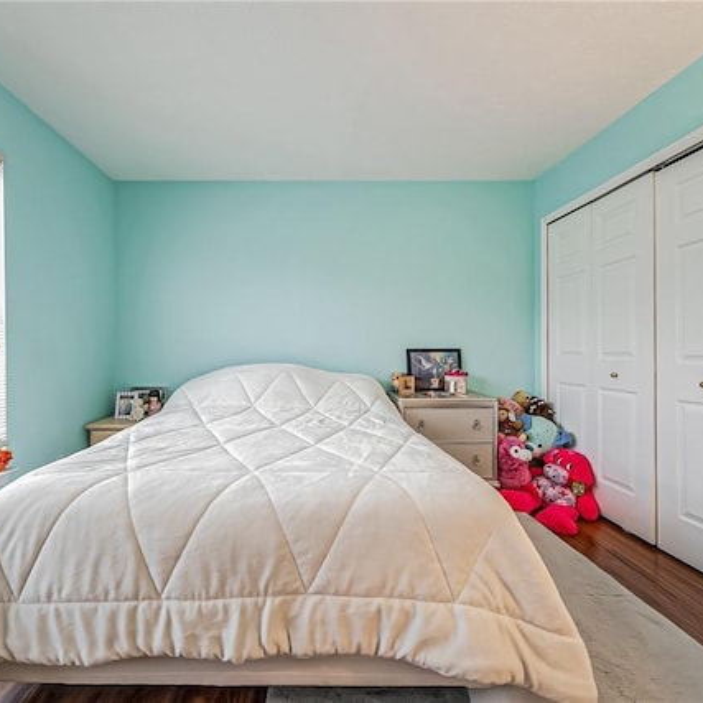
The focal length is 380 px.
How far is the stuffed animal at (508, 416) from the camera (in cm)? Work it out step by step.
Endpoints: (509, 398), (509, 435)
Physical size ≈ 27.4 cm
Apparent size = 435 − 398 = 37 px
Depth = focal length × physical size ÷ apparent size = 380 × 27.4 ÷ 37 = 281.4 cm
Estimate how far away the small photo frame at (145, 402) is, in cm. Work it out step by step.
Endpoints: (132, 402), (164, 402)
Physical size ≈ 24.5 cm
Apparent size = 164 − 132 = 32 px
Depth = focal length × physical size ÷ apparent size = 380 × 24.5 ÷ 32 = 290.9 cm
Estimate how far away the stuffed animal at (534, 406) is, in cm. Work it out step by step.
Endpoints: (512, 397), (556, 414)
Physical size ≈ 35.5 cm
Apparent size = √((556 − 512)² + (414 − 397)²) = 47 px
Depth = focal length × physical size ÷ apparent size = 380 × 35.5 ÷ 47 = 287.0 cm
